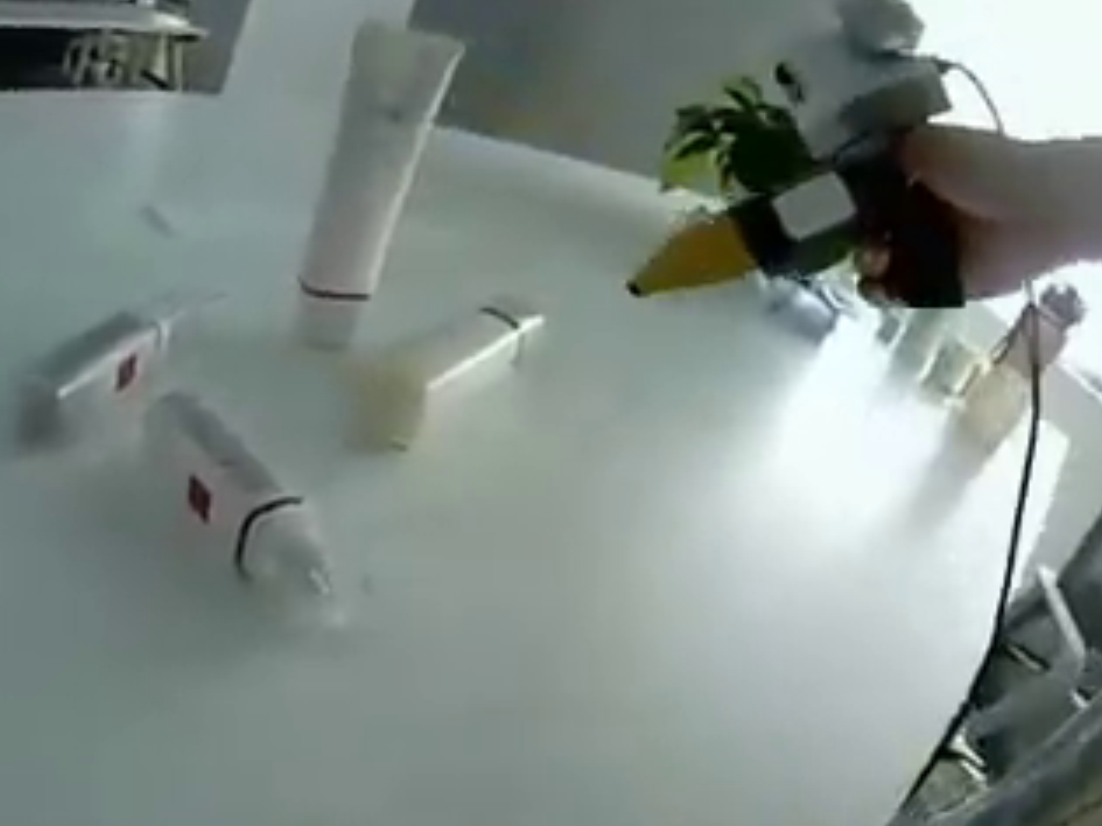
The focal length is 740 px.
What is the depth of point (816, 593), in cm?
38.7
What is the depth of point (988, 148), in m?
0.232
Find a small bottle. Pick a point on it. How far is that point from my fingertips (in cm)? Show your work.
Where the fingertips would meet: at (479, 806), depth: about 12.4 cm
Small bottle: at (239, 502), depth: about 25.1 cm
Forward = object depth - fingertip depth = 25.1 - 12.4 = 12.7 cm
Right of the fingertips: about -8.7 cm
Down from the fingertips: about -5.7 cm
Total distance = sqrt(forward^2 + right^2 + down^2) = sqrt(12.7^2 + (-8.7)^2 + (-5.7)^2) = 16.4 cm
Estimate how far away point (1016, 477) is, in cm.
82.7
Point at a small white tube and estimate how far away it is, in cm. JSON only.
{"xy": [404, 71], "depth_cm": 32.2}
